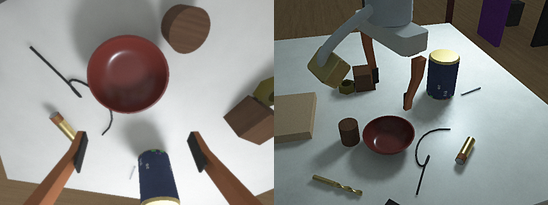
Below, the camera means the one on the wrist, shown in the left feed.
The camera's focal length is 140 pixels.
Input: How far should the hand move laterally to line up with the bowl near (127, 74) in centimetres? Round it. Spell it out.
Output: Left by one centimetre
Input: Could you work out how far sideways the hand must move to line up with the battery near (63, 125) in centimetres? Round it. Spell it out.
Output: Left by twelve centimetres
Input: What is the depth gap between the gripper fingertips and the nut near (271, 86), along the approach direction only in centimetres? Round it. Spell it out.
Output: Ten centimetres
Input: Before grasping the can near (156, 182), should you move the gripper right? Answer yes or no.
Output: Yes
